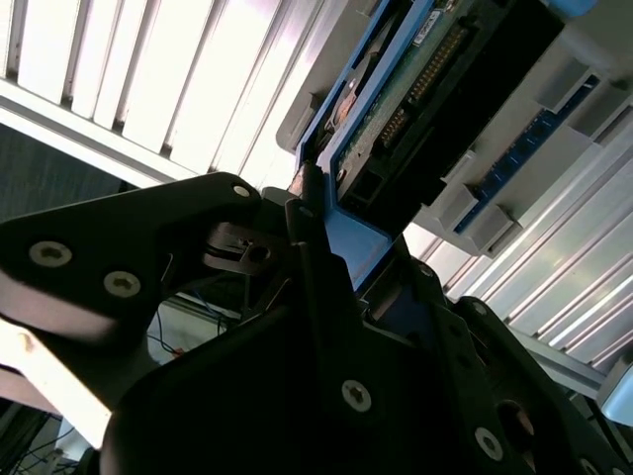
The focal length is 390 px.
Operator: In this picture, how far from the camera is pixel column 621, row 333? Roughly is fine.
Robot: Pixel column 621, row 333 sits 395 mm from the camera.
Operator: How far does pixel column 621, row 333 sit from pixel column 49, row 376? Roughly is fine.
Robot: The distance of pixel column 49, row 376 from pixel column 621, row 333 is about 492 mm.
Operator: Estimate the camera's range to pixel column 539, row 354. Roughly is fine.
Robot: Looking through the camera, pixel column 539, row 354 is about 416 mm away.
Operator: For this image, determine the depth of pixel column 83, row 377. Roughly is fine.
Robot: Pixel column 83, row 377 has a depth from the camera of 63 mm.
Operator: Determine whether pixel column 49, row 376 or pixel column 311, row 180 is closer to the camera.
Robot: Comparing how far pixel column 49, row 376 and pixel column 311, row 180 are from the camera, the nearer is pixel column 49, row 376.
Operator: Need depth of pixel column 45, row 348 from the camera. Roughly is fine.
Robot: In camera coordinates, pixel column 45, row 348 has a depth of 64 mm.
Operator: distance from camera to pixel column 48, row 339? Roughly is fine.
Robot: Pixel column 48, row 339 appears at a camera distance of 65 mm.
